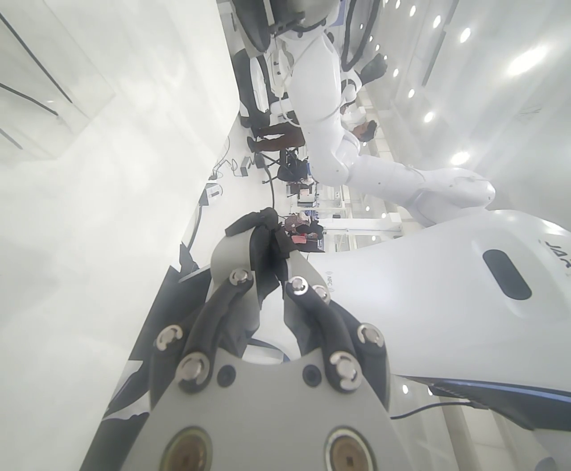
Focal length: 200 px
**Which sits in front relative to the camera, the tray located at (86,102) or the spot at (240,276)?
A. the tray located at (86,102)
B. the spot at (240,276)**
B. the spot at (240,276)

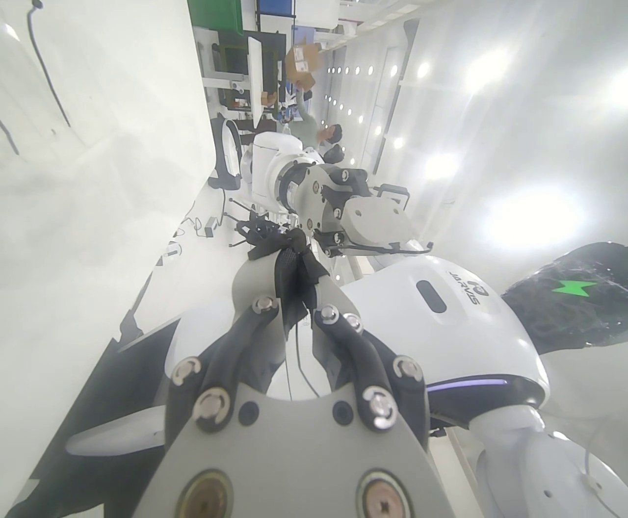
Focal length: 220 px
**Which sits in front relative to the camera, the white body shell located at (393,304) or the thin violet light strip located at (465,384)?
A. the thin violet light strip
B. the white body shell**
A. the thin violet light strip

